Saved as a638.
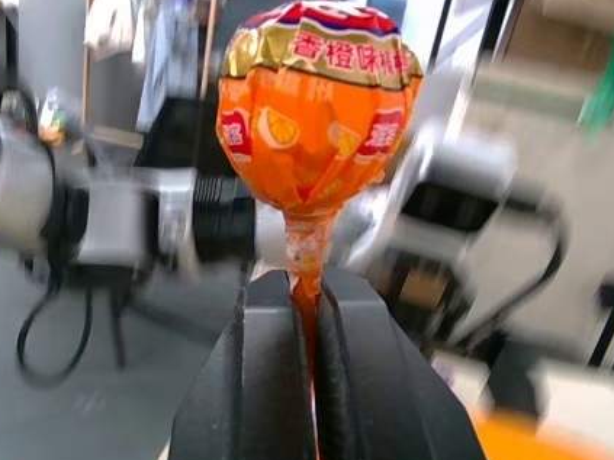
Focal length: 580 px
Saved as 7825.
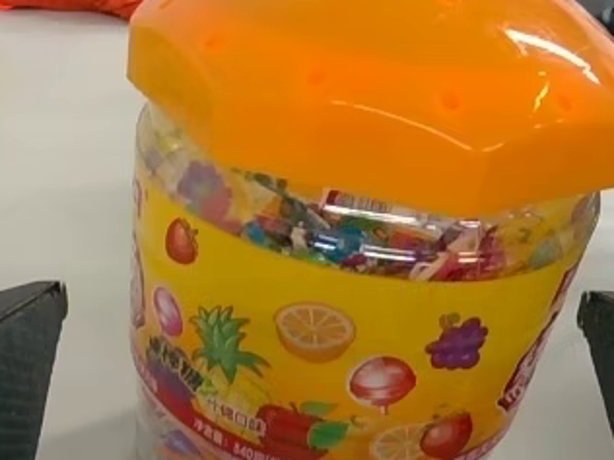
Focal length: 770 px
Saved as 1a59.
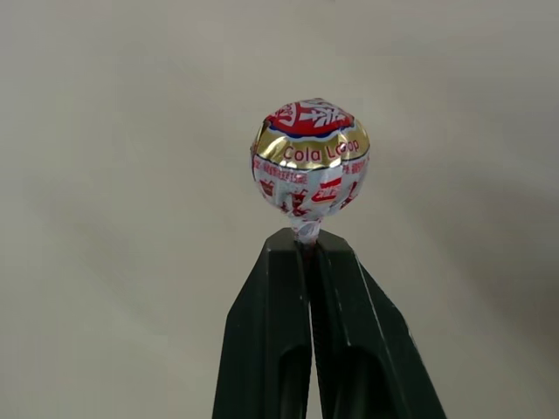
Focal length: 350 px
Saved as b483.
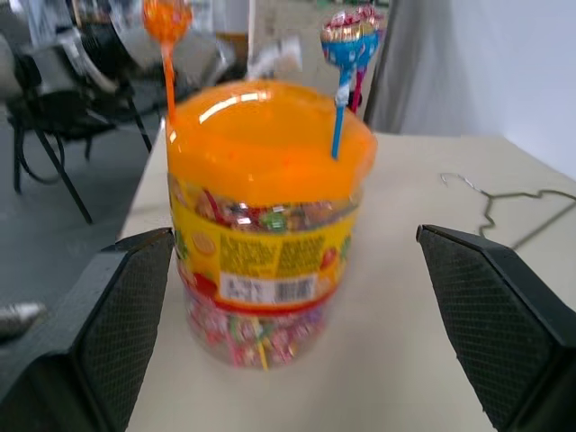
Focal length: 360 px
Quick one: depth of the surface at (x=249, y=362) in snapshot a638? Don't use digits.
three inches
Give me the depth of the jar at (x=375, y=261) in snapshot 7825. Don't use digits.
six inches
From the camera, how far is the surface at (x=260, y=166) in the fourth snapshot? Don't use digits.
seven inches
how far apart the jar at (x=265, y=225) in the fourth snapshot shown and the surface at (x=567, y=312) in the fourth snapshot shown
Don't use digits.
six inches
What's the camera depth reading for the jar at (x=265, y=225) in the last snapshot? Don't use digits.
eight inches
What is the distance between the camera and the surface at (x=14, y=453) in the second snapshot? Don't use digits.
three inches
